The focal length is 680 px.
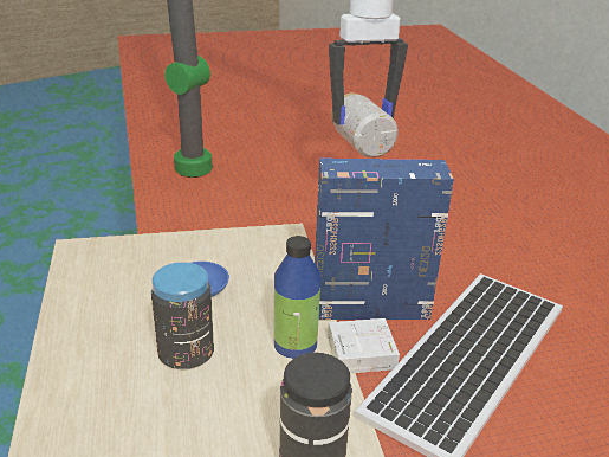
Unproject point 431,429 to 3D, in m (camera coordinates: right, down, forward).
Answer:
(0.144, 0.229, 0.769)

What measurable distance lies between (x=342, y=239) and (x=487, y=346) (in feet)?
0.785

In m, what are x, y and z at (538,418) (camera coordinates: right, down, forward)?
(0.283, 0.229, 0.814)

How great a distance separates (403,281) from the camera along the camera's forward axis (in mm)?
927

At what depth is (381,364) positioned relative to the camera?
86.6 cm

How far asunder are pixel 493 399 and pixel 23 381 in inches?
59.81

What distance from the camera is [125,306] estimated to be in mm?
971

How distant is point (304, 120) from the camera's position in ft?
5.202

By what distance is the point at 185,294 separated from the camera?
800 millimetres

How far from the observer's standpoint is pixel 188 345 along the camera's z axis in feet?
2.745

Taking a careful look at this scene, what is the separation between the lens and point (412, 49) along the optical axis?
2.094m

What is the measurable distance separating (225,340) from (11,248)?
184.9cm

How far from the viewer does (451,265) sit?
1090 mm

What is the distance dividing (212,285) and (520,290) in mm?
460

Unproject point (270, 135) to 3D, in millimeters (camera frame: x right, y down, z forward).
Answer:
(-75, -204, 1504)

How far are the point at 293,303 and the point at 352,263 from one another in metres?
0.113

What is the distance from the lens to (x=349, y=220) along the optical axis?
874 millimetres

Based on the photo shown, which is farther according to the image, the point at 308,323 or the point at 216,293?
the point at 216,293

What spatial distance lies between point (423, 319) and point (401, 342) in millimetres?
60
